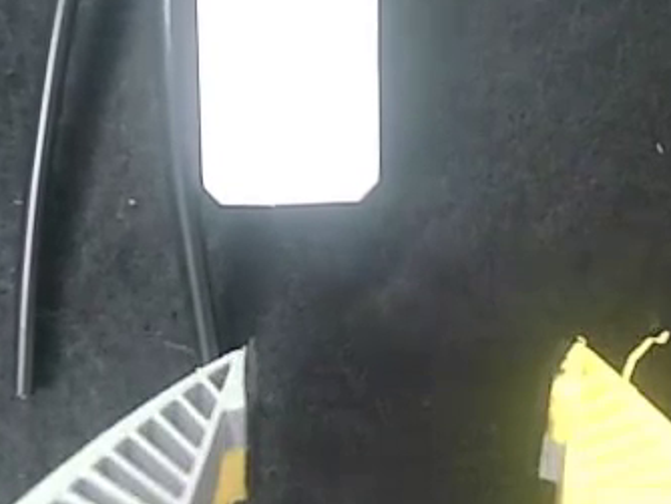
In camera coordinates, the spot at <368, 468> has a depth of 14.2 centimetres.
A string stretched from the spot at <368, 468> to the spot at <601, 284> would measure 4.6 centimetres.
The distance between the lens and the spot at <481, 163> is 13.7 centimetres.
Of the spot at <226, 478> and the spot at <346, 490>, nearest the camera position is the spot at <226, 478>.
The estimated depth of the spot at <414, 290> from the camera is 13.9 centimetres.
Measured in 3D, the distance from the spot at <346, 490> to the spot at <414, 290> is 3.3 centimetres.
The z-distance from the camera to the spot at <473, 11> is 13.4 centimetres.
